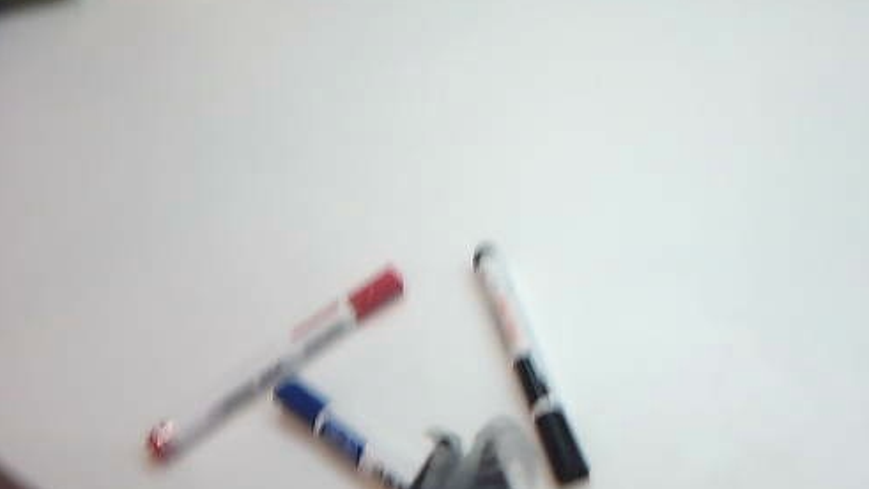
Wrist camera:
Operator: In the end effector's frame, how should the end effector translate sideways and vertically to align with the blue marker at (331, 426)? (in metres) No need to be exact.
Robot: left by 0.09 metres / down by 0.23 metres
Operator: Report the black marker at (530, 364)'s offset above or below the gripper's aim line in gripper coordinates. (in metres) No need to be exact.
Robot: down by 0.22 metres
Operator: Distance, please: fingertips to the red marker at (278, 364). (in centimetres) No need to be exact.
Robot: ~35 centimetres
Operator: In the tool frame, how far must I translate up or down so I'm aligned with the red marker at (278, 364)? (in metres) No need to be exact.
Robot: down by 0.24 metres
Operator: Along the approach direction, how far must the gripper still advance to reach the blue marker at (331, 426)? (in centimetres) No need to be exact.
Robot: ~18 centimetres
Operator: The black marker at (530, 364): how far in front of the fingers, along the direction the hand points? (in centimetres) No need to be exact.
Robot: ~21 centimetres
